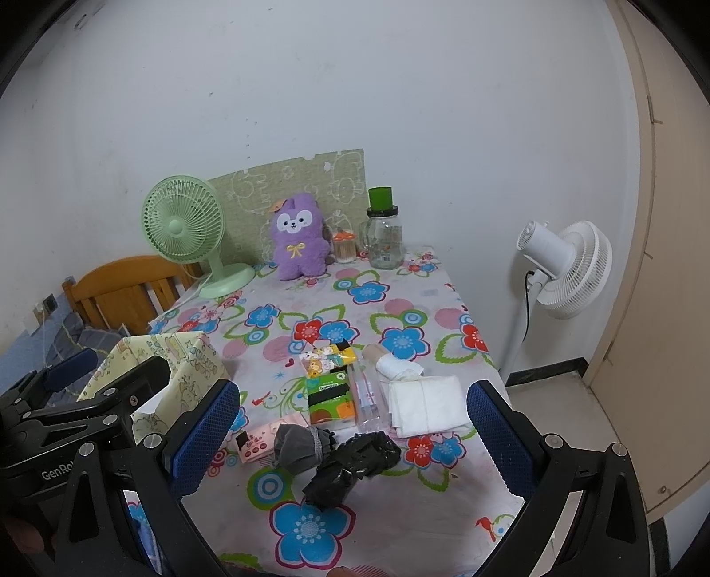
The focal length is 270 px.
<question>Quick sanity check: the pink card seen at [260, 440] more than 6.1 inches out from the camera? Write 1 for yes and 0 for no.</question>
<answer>1</answer>
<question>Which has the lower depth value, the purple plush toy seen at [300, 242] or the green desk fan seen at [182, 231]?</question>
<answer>the green desk fan</answer>
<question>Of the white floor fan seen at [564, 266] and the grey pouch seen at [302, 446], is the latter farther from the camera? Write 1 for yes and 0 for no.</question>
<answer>0</answer>
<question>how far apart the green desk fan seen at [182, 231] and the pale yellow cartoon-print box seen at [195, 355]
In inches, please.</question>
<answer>13.5 inches</answer>
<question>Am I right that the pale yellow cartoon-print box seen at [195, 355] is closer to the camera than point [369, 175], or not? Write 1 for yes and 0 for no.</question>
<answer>1</answer>
